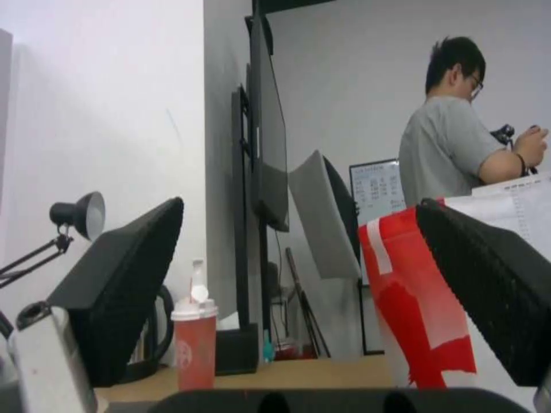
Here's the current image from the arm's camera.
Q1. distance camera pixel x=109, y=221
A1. 1.05 m

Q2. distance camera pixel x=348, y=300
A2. 3.06 m

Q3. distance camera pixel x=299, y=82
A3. 3.62 m

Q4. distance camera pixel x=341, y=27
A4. 3.61 m

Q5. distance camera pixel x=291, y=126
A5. 3.57 m

